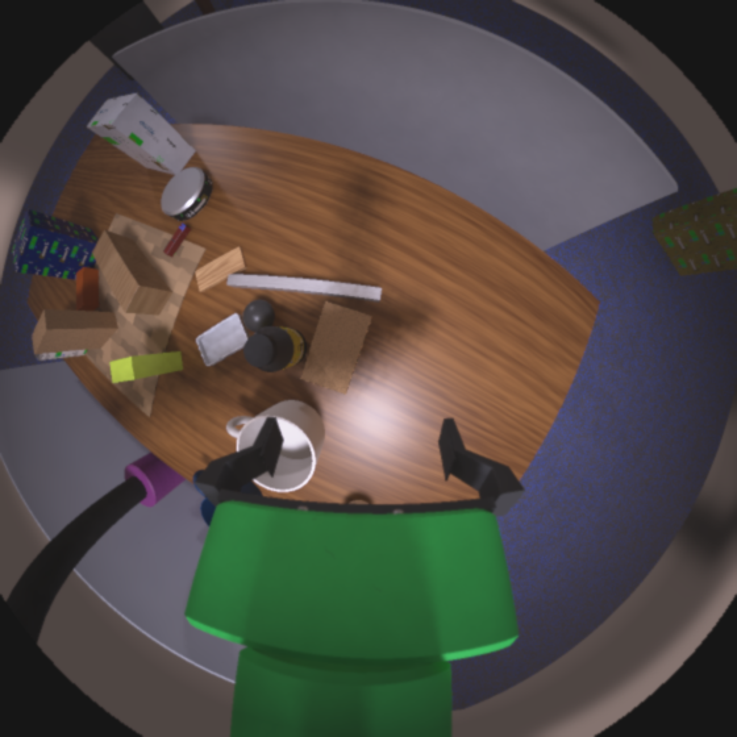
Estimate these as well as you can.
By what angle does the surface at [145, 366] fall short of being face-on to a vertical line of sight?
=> 90 degrees
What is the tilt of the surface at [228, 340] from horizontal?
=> 0 degrees
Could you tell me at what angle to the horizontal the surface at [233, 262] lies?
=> 1 degree
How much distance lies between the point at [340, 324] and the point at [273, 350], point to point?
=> 99mm
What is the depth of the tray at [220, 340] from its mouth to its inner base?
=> 10mm
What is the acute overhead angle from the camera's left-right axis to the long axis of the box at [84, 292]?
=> 77 degrees
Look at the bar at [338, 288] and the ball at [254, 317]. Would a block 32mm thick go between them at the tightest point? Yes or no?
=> no
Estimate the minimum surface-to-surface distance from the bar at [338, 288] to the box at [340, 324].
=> 9mm
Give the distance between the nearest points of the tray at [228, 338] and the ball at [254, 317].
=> 10mm
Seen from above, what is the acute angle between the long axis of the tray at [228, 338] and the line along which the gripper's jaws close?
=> 24 degrees
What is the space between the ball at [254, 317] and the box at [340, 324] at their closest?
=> 53mm
